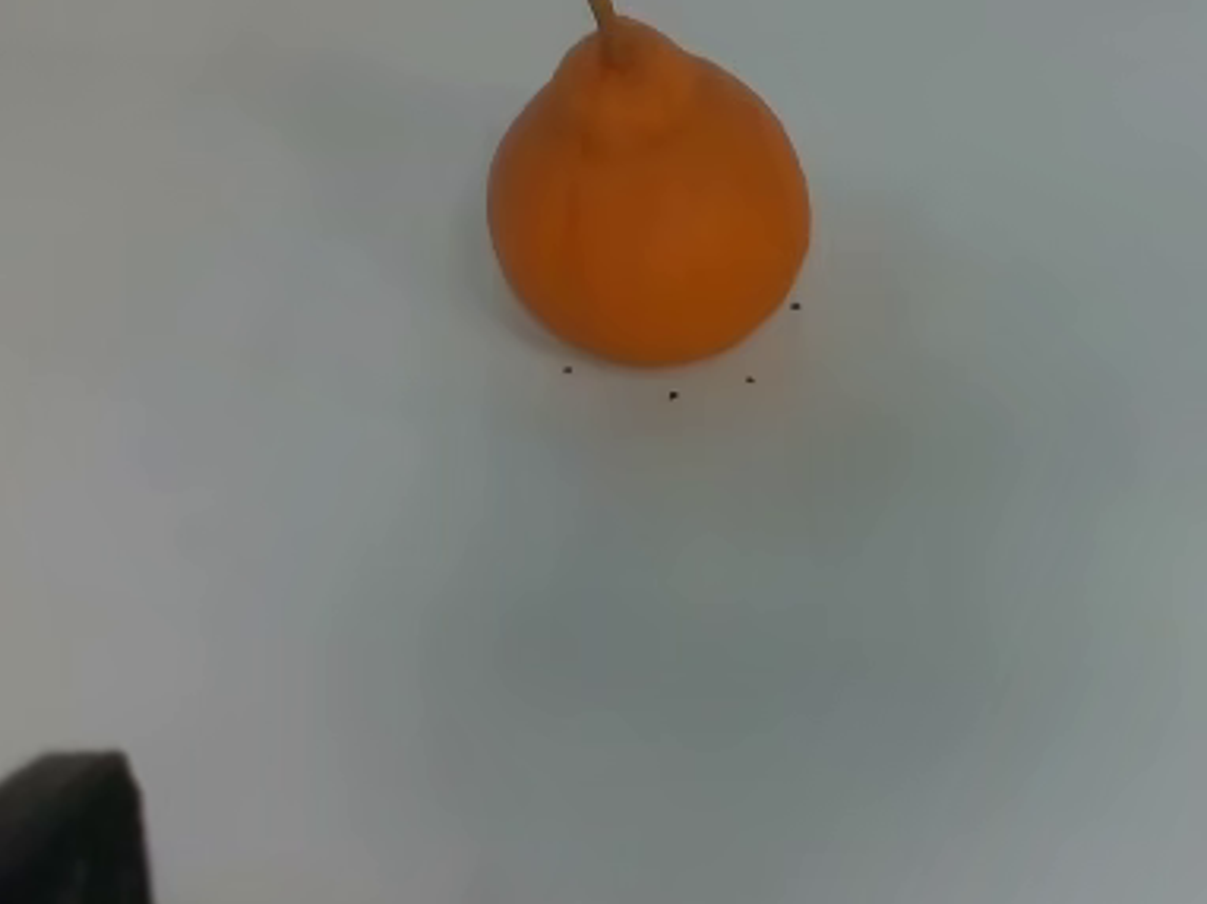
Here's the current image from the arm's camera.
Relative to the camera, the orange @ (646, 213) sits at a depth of 46cm.
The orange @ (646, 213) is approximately 8cm in width.
